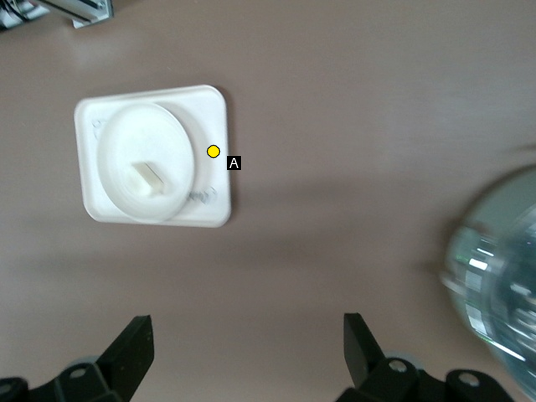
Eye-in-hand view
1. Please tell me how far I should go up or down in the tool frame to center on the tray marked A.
0.099 metres up
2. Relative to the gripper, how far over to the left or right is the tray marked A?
0.075 metres left
